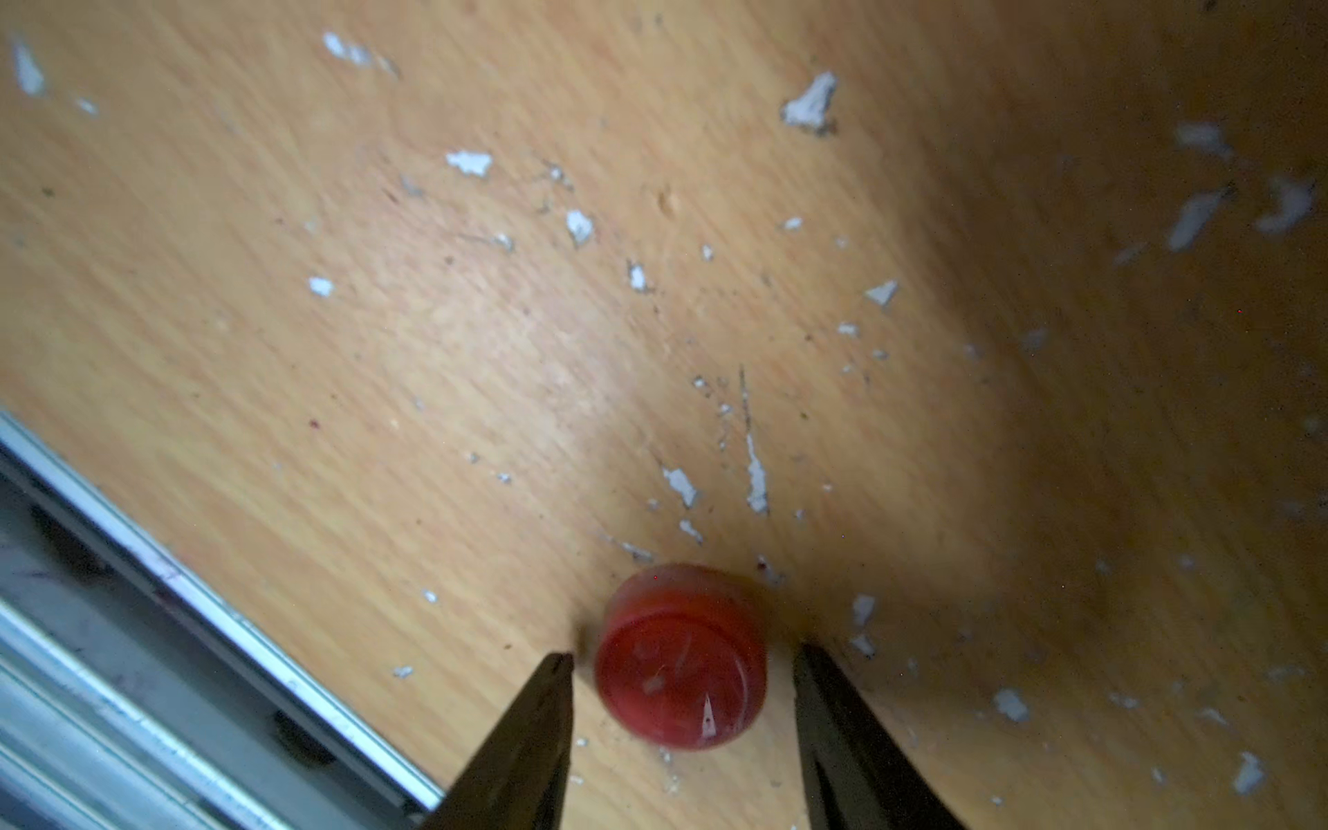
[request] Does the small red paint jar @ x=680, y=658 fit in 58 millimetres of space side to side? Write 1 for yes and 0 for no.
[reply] 1
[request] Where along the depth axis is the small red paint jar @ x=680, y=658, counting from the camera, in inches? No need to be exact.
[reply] 3
